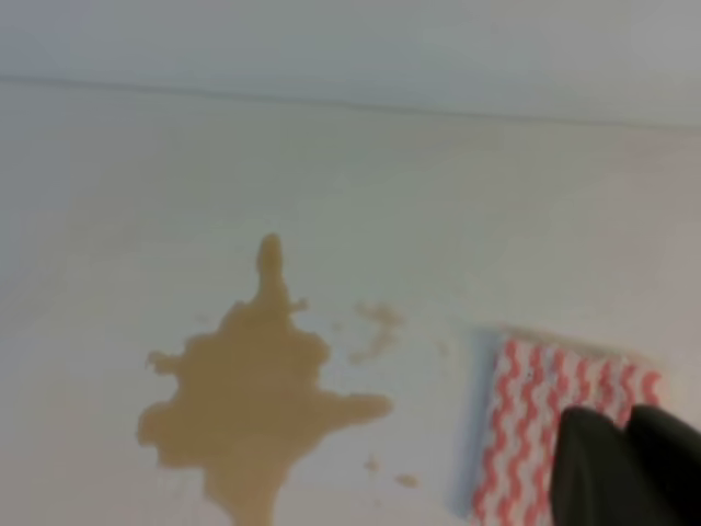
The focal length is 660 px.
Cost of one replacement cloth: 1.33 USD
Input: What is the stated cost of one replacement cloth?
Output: 1.33 USD
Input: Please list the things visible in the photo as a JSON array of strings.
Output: ["pale flat surface", "brown spill", "red and white cloth", "dark gripper"]
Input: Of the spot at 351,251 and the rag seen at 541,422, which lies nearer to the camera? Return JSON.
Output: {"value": "rag seen at 541,422"}
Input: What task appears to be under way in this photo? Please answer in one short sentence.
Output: The gripper appears to be about to use a cloth to wipe up a spill.
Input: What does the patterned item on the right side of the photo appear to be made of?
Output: It appears to be made of fabric.
